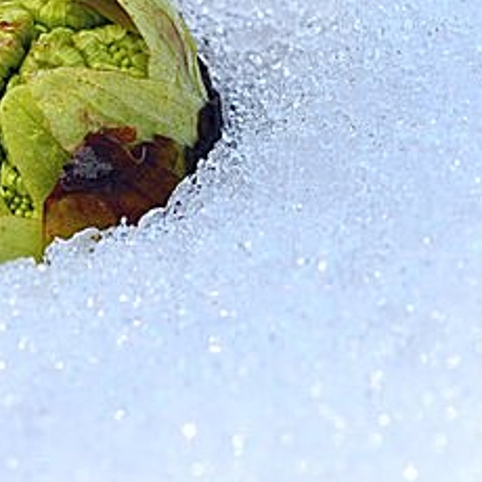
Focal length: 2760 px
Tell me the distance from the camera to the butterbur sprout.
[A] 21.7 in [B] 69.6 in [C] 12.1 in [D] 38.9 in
[C] 12.1 in
